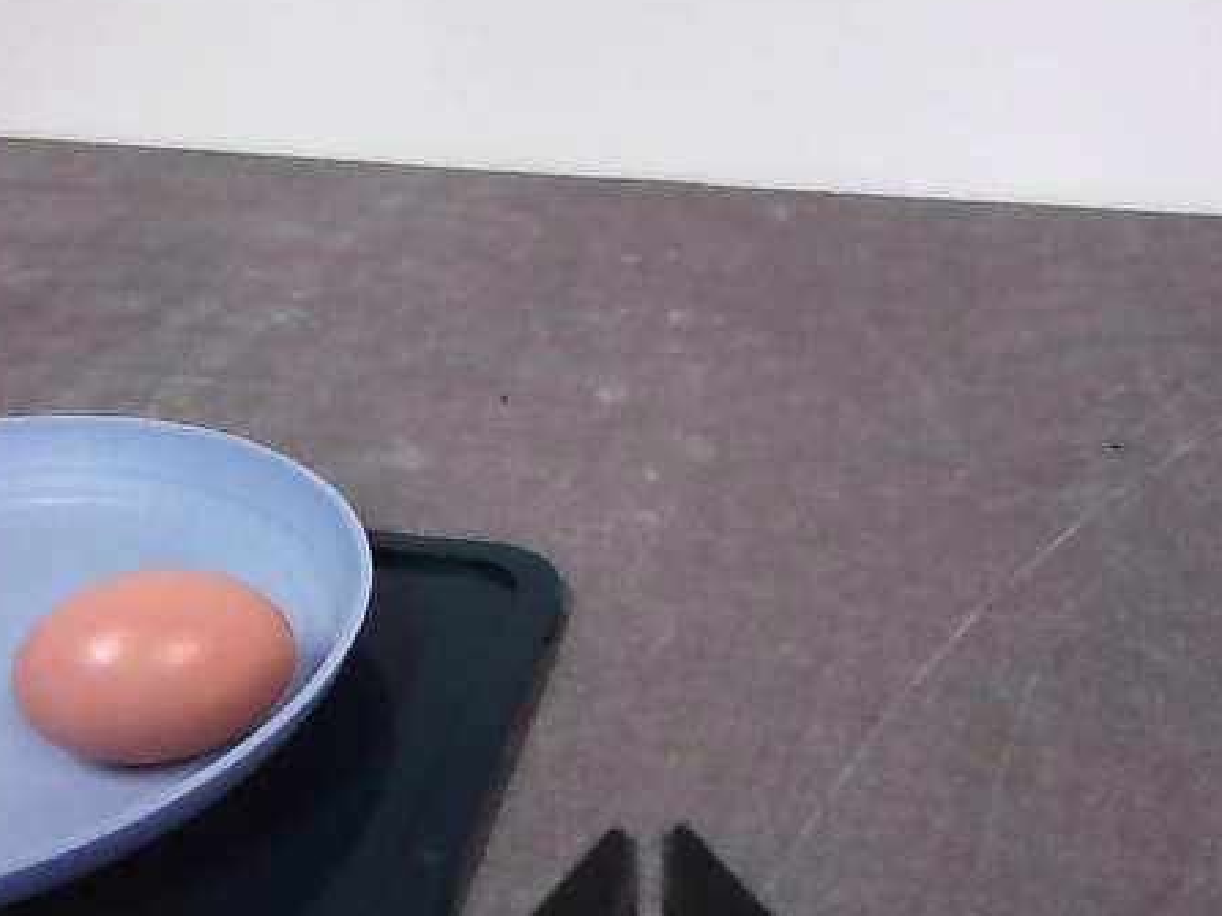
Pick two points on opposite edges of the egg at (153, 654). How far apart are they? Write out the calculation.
True size ≈ 4.4 cm
Opposite edges: (146, 569), (163, 763)
Size in the image = √((163 − 146)² + (763 − 569)²) = 195 px
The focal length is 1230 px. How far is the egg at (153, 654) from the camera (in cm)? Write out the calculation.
Depth = focal length × true size / size in the image = 1230 × 4.4 / 195 = 27.8 cm
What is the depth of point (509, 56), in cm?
68.1
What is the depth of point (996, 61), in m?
0.651
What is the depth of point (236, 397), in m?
0.462
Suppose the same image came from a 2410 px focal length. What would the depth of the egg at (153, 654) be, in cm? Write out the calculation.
Depth = focal length × true size / size in the image = 2410 × 4.4 / 195 = 54.4 cm
